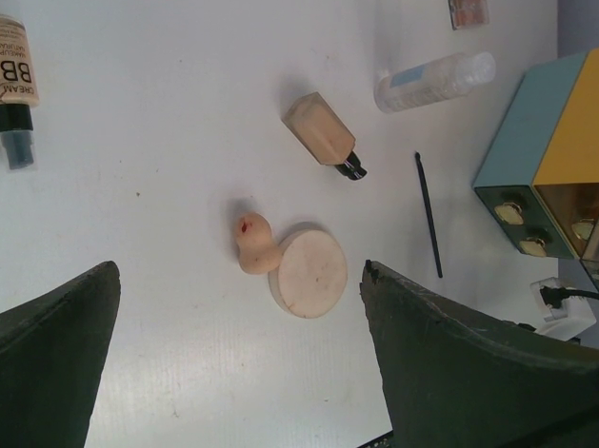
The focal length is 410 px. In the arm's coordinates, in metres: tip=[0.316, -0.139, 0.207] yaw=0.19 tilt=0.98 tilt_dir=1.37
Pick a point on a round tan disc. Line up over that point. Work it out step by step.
Round tan disc: at (310, 276)
Spot straight below the gripper: (116, 243)
Gap right in the picture ~ 0.184 m
Gap up in the picture ~ -0.038 m
Picture right, in the arm's axes = (cos(yaw), sin(yaw)) = (cos(0.19), sin(0.19)) = (0.982, 0.189)
Picture up, in the arm's axes = (-sin(yaw), cos(yaw)) = (-0.189, 0.982)
Move = gap right * picture right + gap up * picture up = 0.184 * (0.982, 0.189) + (-0.038) * (-0.189, 0.982) = (0.188, -0.003) m
Target = tip + move = (0.316, -0.139) + (0.188, -0.003) = (0.504, -0.142) m
Length of the move = sqrt(0.188**2 + (-0.003)**2) = 0.188 m
Lined up to begin with (within 0.02 m)? 0.188 >= 0.02, so no
